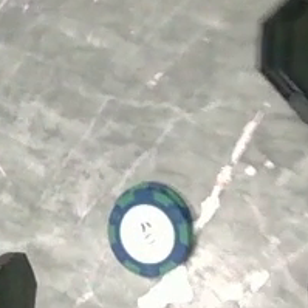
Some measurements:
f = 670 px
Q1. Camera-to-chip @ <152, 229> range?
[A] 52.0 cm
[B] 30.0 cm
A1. B

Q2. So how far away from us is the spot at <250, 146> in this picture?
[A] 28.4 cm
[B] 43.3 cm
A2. A

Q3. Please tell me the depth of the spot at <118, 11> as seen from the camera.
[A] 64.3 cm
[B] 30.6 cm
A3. B

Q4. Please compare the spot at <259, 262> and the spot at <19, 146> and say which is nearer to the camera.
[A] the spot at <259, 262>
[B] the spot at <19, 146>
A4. A

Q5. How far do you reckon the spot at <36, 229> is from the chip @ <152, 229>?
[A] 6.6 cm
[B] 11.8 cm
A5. A

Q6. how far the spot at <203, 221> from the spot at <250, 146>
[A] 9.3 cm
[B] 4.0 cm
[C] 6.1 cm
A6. B

